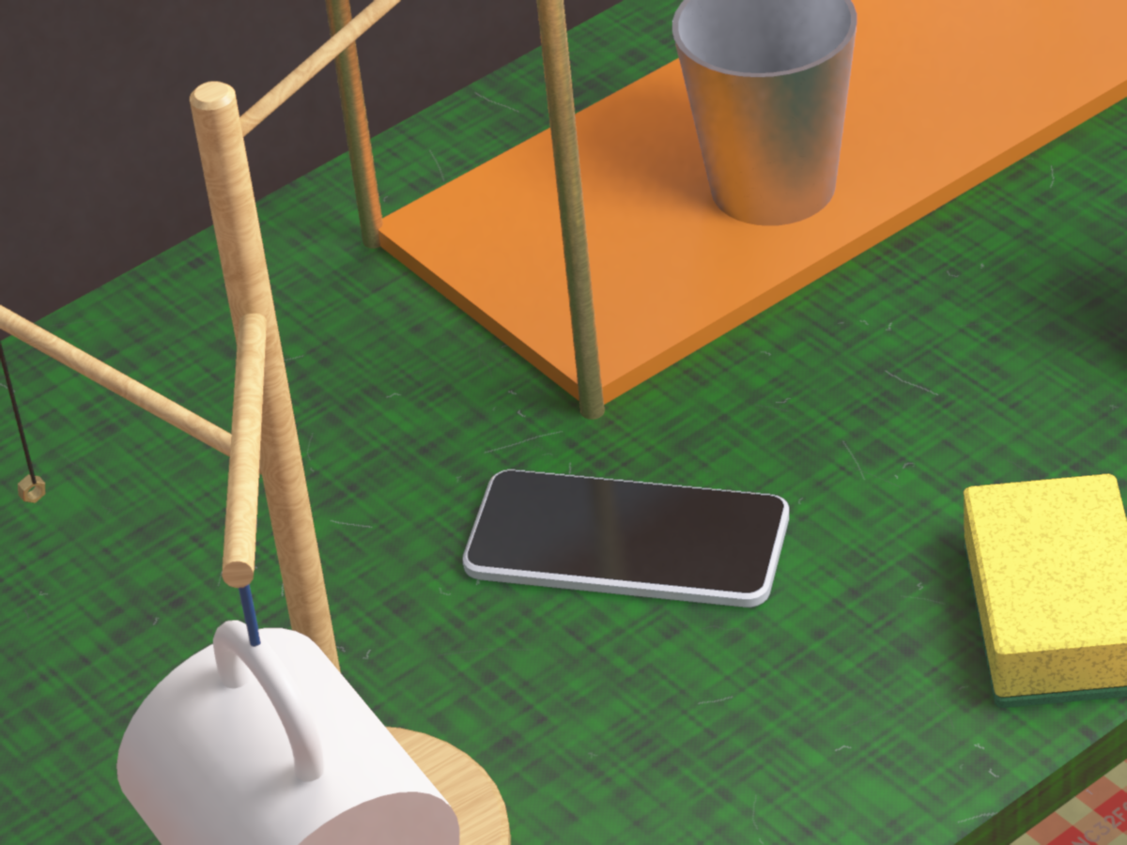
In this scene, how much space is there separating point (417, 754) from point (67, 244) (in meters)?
0.813

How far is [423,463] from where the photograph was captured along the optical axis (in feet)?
5.287

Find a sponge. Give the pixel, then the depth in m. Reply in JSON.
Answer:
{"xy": [1050, 588], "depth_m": 1.465}

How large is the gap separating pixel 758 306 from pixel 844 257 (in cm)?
5.7

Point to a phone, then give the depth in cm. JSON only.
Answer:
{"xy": [627, 538], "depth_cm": 155.0}

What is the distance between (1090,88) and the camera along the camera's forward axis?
1.768 metres

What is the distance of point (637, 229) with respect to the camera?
1712 mm

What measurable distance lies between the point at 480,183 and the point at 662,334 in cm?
15.8

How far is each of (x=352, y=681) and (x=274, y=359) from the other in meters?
0.303

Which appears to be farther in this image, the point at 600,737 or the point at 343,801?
the point at 600,737

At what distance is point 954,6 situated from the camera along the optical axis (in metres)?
1.832

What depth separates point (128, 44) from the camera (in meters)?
2.132

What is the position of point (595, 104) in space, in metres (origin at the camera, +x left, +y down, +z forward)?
(-0.017, -0.167, 1.793)

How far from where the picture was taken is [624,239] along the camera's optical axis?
1.707 meters

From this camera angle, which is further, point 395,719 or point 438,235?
point 438,235

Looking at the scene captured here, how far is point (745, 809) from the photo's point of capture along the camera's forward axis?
1433mm

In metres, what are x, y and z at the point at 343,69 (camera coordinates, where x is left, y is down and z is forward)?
(0.107, -0.172, 1.662)

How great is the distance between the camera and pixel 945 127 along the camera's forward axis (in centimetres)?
175.4

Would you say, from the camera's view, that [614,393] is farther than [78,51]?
No
